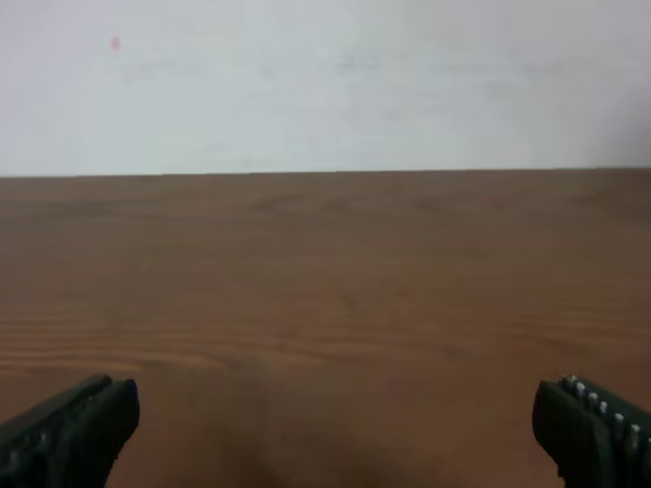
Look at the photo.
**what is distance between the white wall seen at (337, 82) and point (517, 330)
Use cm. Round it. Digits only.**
37

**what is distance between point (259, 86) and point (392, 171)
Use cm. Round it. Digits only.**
21

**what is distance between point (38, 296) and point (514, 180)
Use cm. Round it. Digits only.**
57

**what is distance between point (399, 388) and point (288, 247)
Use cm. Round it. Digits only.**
20

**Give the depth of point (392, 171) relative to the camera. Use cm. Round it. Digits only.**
62

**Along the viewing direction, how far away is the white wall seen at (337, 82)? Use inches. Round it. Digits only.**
22

